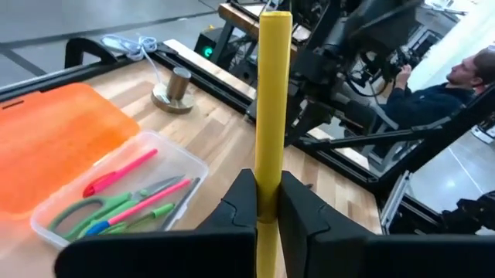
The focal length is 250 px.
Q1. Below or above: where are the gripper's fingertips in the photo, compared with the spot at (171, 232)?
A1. above

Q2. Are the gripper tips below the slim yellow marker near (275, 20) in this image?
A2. yes

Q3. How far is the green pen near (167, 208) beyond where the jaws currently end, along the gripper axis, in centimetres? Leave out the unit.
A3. 21.1

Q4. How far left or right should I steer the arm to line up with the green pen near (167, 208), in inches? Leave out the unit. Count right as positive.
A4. -5.1

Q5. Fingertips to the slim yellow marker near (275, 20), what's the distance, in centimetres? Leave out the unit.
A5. 6.6

